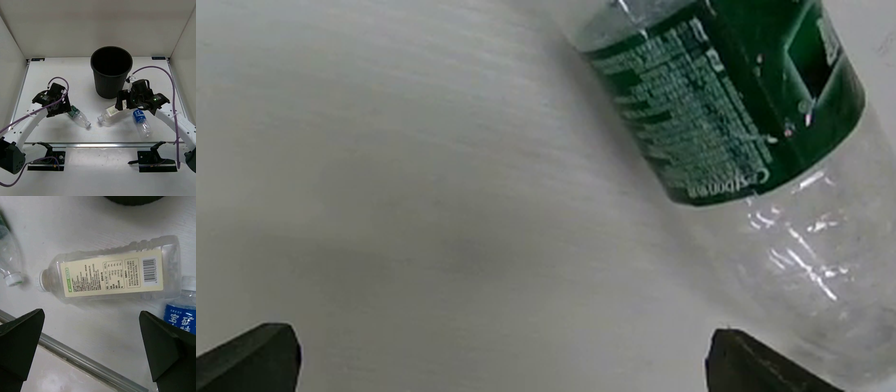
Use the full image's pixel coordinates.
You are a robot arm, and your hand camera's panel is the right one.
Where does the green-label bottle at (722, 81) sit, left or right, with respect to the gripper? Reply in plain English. Aligning the TCP with the green-label bottle at (722, 81) requires a shift to the right.
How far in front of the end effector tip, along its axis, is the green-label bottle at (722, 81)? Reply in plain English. The green-label bottle at (722, 81) lies ahead of the gripper tips, along the gripper axis, by 0.071 m.
